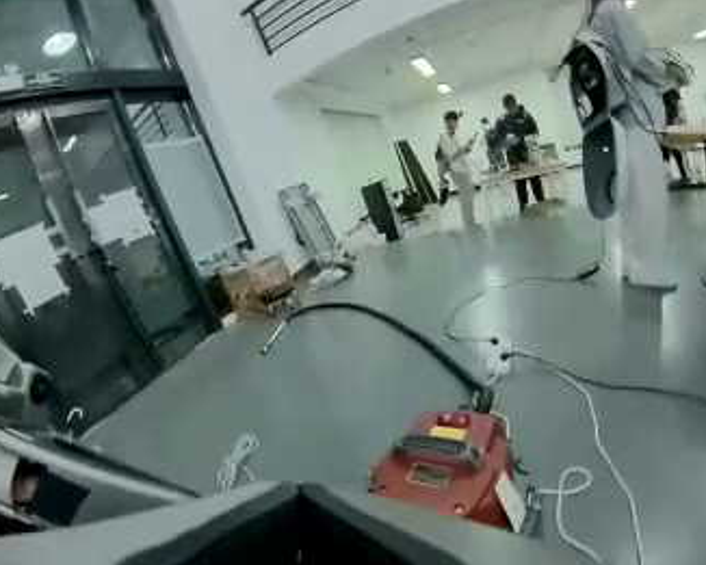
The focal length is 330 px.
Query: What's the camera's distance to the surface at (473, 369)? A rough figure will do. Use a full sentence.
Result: The surface at (473, 369) appears at a camera distance of 1.4 m.
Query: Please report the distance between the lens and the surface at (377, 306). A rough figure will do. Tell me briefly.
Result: The surface at (377, 306) sits 2.4 m from the camera.
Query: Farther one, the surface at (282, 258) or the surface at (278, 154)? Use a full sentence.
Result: Ranking the surface at (282, 258) and the surface at (278, 154) by depth, the farther comes out as the surface at (278, 154).
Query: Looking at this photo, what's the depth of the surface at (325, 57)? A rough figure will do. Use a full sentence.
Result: The camera sees the surface at (325, 57) at a depth of 3.7 m.
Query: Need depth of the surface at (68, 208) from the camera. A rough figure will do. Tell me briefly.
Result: The depth of the surface at (68, 208) is 1.9 m.
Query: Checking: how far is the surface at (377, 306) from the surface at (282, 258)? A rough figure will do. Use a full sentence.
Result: The distance separating the surface at (377, 306) and the surface at (282, 258) is roughly 1.4 m.
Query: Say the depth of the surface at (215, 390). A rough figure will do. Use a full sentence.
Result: The distance from the camera to the surface at (215, 390) is 1.8 m.
